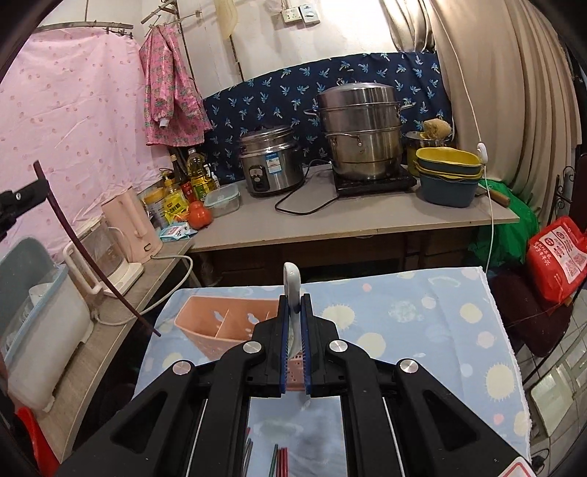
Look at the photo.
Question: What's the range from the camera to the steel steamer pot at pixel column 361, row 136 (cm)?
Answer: 60.4 cm.

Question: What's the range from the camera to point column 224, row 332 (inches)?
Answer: 11.2 in.

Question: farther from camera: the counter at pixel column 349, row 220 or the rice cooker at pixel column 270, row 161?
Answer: The rice cooker.

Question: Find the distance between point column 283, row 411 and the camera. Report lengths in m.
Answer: 0.265 m.

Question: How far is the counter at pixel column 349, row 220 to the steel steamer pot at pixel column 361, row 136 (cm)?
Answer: 26.5 cm.

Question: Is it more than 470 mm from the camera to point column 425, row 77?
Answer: Yes.

